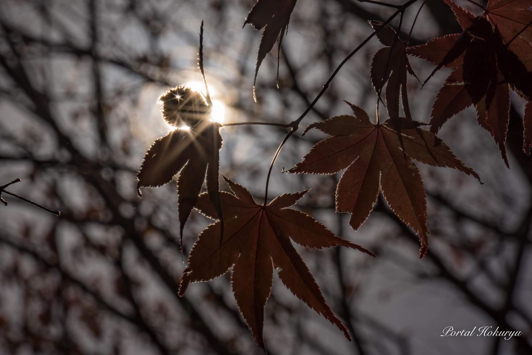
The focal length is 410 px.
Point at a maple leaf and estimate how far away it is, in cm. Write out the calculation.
Location: (260, 252)
Edges: (196, 207), (349, 337)
Span in the image = √((349 − 196)² + (337 − 207)²) = 201 px
Real span ≈ 6.6 cm
Distance = focal length × real span ÷ span in the image = 410 × 6.6 ÷ 201 = 13.5 cm
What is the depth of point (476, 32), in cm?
12.5
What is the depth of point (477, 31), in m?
0.125
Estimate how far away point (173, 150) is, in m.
0.118
